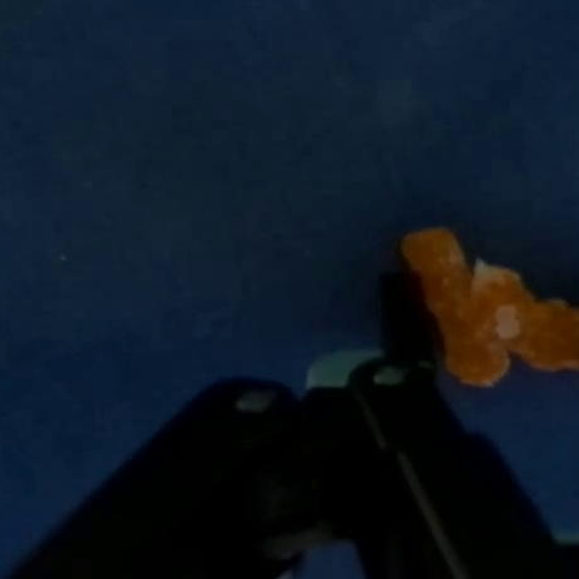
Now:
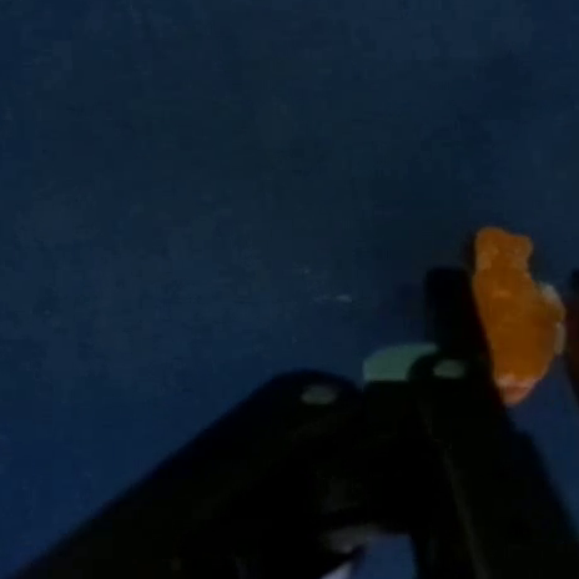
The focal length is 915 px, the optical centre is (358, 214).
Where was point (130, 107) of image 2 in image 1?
[236, 103]
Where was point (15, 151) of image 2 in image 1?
[116, 163]
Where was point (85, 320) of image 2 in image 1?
[210, 332]
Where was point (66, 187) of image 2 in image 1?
[175, 196]
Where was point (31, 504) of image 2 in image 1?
hidden
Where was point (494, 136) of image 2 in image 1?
out of view
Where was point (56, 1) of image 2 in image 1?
out of view
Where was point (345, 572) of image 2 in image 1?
on the gripper
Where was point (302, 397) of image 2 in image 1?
on the gripper
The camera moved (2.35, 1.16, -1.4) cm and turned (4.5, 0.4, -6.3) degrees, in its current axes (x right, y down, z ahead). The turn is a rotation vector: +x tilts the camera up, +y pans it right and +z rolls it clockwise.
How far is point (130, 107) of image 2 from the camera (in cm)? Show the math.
Match in image 1: (236, 103)
Lens distortion: small
Corrected for the turn = (236, 103) rotated by (-4.5, -0.4, 6.3) degrees = (239, 162)
Shift in x = 239 - 130 = 109 px
Pixels from centre = 239 - 358 = -119 px
Depth = (focal length × move right - pixels from centre × move ahead) / shift = (915 × 2.35 - (-119) × (-1.4)) / 109 = (2150.25 - 166.6) / 109 = 1983.65 / 109 = 18.2 cm
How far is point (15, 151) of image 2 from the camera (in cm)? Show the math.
Match in image 1: (116, 163)
Lens distortion: small
Corrected for the turn = (116, 163) rotated by (-4.5, -0.4, 6.3) degrees = (113, 208)
Shift in x = 113 - 15 = 98 px
Pixels from centre = 113 - 358 = -245 px
Depth = (focal length × move right - pixels from centre × move ahead) / shift = (915 × 2.35 - (-245) × (-1.4)) / 98 = (2150.25 - 343) / 98 = 1807.25 / 98 = 18.4 cm
